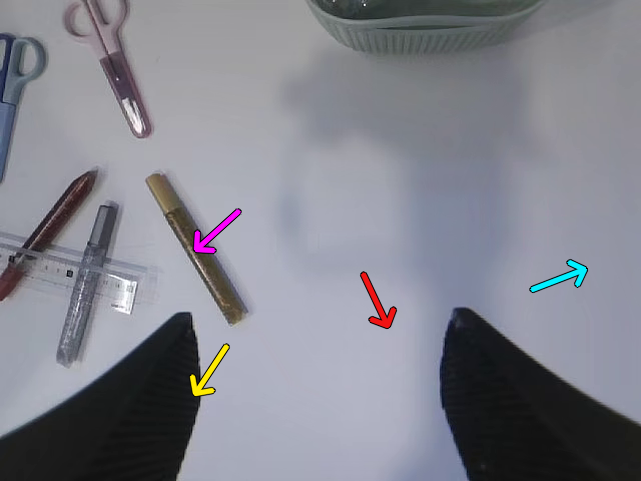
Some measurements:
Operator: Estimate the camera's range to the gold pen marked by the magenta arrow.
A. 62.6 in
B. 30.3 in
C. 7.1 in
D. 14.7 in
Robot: D.
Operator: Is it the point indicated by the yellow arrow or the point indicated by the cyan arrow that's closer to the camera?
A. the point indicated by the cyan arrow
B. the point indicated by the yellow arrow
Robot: B.
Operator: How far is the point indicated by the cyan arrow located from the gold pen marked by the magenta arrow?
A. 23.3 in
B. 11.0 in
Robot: B.
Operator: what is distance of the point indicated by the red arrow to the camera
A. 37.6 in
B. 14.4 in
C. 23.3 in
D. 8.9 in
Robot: B.
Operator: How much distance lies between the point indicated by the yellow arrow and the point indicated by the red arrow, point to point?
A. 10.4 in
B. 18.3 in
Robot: A.
